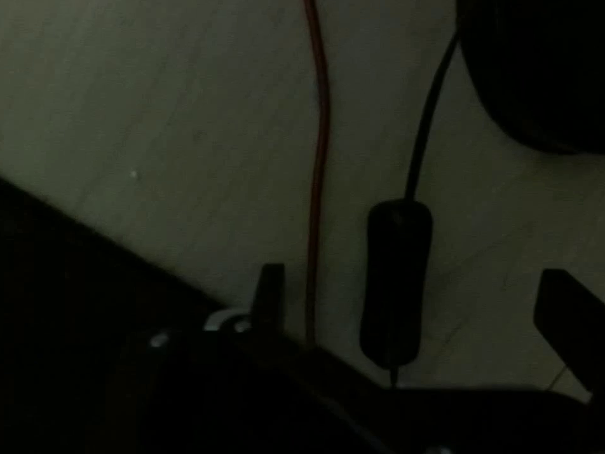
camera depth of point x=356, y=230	6.6 inches
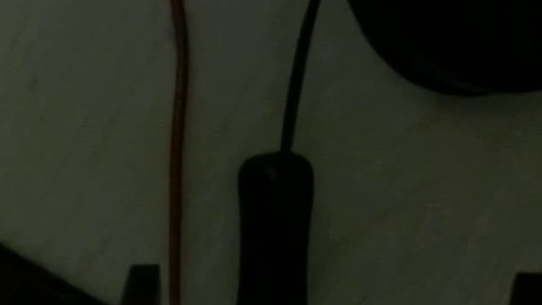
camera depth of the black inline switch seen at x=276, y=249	7.6 inches
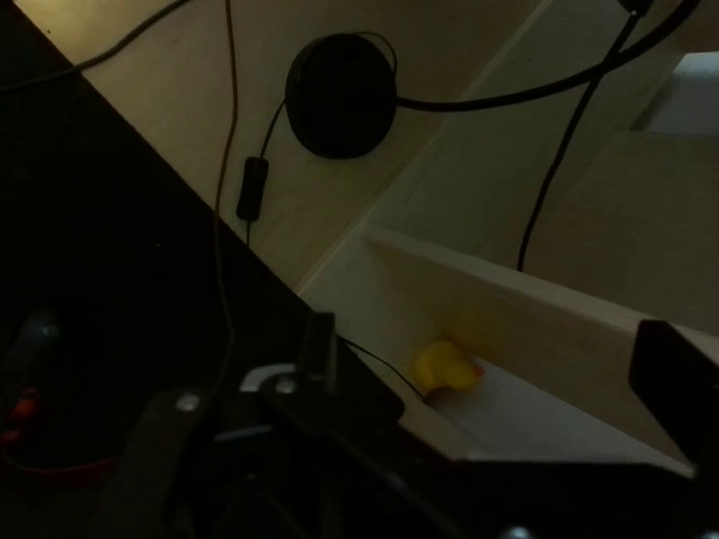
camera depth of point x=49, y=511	20.1 inches
